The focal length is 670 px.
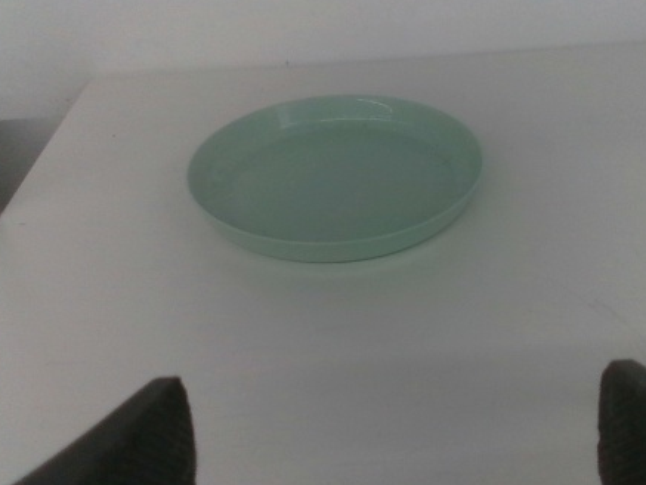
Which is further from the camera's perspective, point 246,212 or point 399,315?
point 246,212

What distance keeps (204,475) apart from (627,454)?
0.644ft

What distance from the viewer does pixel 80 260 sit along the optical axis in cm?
39.4

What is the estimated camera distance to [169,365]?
0.316m

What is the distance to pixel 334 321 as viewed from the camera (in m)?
0.331

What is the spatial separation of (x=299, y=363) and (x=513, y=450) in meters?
0.103

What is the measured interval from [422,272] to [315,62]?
32.3 centimetres

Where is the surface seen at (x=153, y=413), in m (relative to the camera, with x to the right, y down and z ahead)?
(-0.025, 0.026, 0.103)

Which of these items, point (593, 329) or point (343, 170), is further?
point (343, 170)

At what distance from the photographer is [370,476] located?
0.840 feet

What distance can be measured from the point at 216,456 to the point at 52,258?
184 mm

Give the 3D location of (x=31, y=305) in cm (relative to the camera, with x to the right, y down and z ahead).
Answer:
(-15.0, 3.3, 36.3)

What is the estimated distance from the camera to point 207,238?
40.2cm

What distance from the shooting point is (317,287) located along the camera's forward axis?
355mm

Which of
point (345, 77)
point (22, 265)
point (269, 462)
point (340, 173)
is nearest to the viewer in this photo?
point (269, 462)

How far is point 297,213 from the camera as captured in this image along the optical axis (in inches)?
16.22

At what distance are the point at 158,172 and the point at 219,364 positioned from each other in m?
0.203

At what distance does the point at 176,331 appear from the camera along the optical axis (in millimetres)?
335

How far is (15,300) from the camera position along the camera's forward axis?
0.368 metres

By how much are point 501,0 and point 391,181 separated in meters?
0.251

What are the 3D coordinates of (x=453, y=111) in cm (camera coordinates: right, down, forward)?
(10.2, -10.3, 52.0)

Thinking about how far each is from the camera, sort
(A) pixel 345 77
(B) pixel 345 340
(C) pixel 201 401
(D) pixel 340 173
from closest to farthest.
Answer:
(C) pixel 201 401
(B) pixel 345 340
(D) pixel 340 173
(A) pixel 345 77

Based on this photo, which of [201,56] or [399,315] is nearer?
[399,315]
